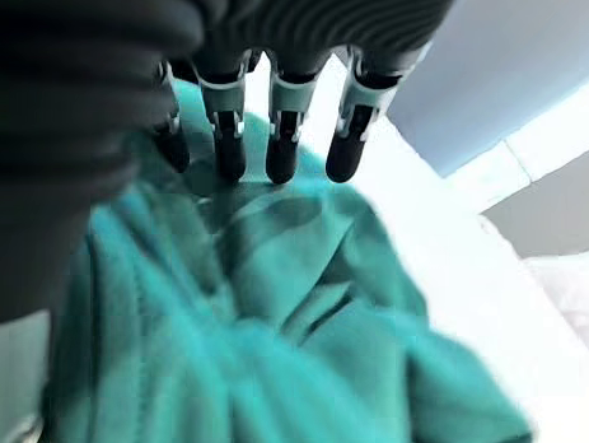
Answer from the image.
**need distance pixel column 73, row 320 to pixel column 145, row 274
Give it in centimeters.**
2.1 centimeters

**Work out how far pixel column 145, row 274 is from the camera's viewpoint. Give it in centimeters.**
About 9.9 centimeters.

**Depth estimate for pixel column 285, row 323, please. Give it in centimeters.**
13.4 centimeters or so.

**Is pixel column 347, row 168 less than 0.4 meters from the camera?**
Yes

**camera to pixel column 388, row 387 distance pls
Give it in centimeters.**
Depth: 12.6 centimeters.

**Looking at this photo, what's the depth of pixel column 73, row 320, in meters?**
I'd estimate 0.085 meters.

